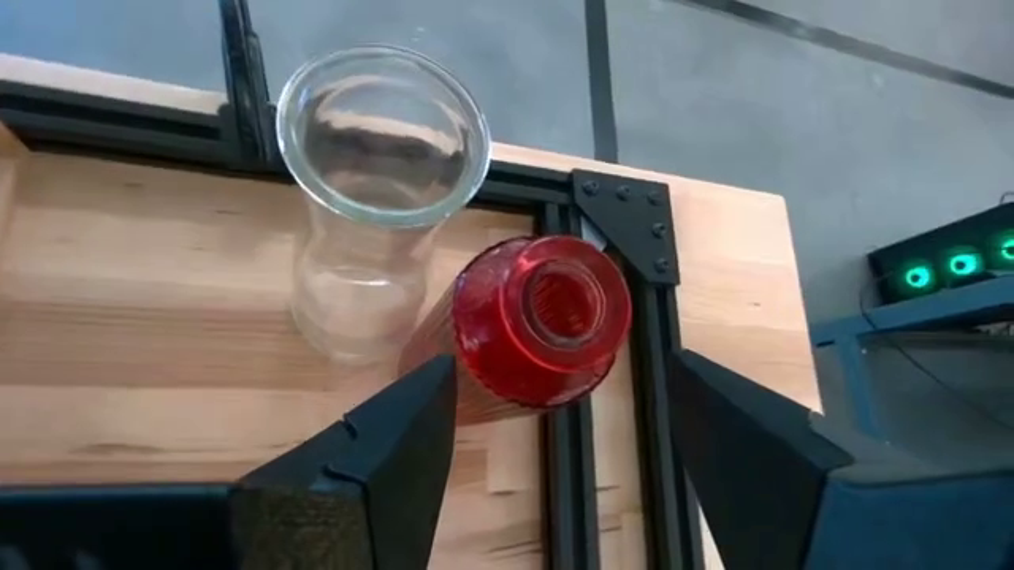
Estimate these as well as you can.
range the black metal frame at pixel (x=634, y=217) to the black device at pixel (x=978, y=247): 61.7 inches.
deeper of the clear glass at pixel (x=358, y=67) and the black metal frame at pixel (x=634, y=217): The black metal frame.
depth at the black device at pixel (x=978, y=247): 52.8 inches.
